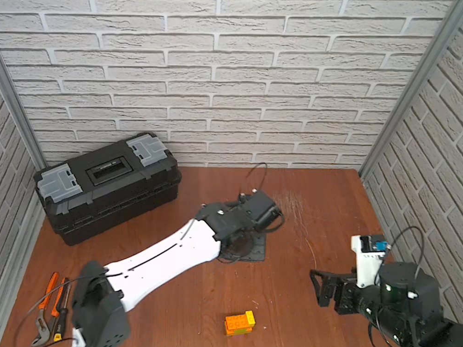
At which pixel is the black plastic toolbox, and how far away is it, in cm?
(136, 178), 98.0 cm
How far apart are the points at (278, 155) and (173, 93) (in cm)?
45.1
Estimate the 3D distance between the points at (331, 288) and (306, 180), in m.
0.692
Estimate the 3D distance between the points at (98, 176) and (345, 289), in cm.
70.2
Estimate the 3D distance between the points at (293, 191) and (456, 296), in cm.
53.3
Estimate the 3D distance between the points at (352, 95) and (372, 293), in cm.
70.3
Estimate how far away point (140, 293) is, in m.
0.478
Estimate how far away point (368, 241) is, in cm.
56.6
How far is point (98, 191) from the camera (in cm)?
94.9
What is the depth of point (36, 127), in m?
1.119
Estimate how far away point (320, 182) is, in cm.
121.5
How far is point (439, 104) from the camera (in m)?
0.902
